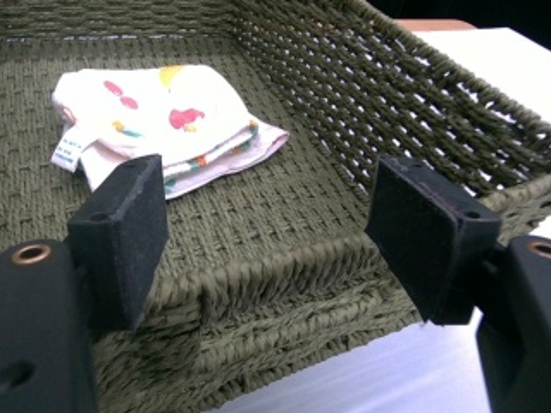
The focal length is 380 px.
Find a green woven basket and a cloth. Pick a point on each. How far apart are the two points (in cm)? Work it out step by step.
Green woven basket: pixel (276, 293), depth ≈ 10.2 cm
Cloth: pixel (169, 112), depth ≈ 29.9 cm
Offset in the image plane ≈ 12.2 cm
Depth offset = 29.9 − 10.2 = 19.7 cm
Total distance = √(offset in the image plane² + depth offset²) = √(12.2² + 19.7²) = 23.2 cm
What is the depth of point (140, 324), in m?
0.079
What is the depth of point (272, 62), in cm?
36.7
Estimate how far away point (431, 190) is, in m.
0.087
